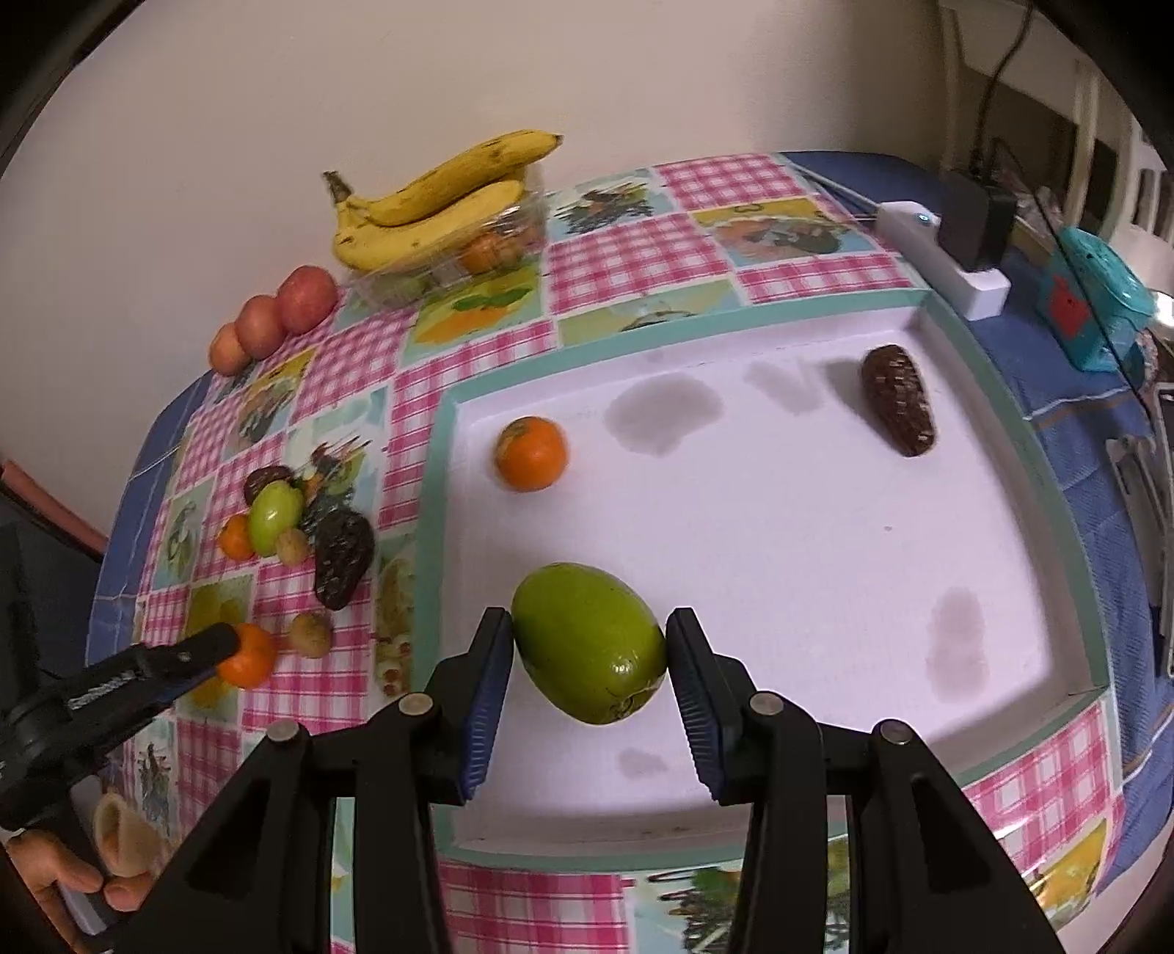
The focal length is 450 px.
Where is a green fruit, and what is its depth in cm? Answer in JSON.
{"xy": [588, 641], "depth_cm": 11.0}
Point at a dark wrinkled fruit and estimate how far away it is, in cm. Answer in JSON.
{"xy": [890, 379], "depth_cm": 16.9}
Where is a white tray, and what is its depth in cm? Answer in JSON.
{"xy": [874, 584], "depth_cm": 15.9}
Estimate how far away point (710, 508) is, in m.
0.196
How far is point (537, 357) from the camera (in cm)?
23.1
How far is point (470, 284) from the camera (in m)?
0.346
